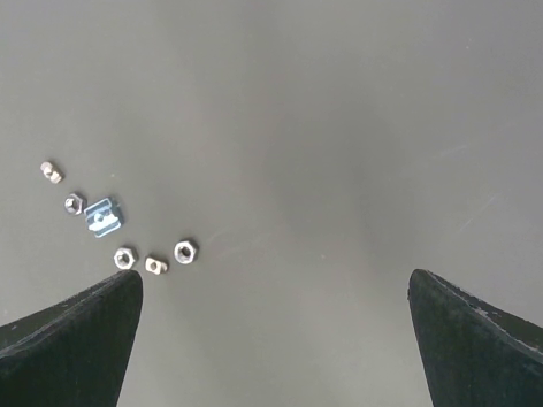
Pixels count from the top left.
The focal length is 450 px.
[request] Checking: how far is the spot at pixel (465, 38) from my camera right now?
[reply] 22.6 cm
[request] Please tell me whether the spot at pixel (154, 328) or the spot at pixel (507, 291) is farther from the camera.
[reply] The spot at pixel (154, 328)
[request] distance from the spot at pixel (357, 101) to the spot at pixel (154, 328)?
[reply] 18.6 cm
